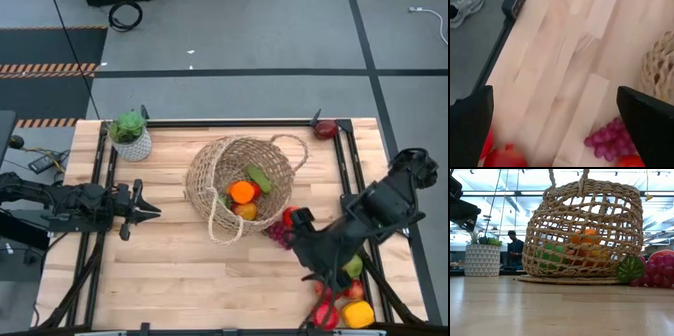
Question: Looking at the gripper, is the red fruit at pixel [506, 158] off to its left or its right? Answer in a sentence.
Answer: Relative to the end effector, the red fruit at pixel [506, 158] falls on the left.

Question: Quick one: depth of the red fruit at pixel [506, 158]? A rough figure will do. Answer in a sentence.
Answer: The red fruit at pixel [506, 158] appears at a camera distance of 34 centimetres.

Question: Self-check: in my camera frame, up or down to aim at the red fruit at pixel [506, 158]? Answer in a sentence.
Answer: In my own camera frame, to point at the red fruit at pixel [506, 158] I have to go down.

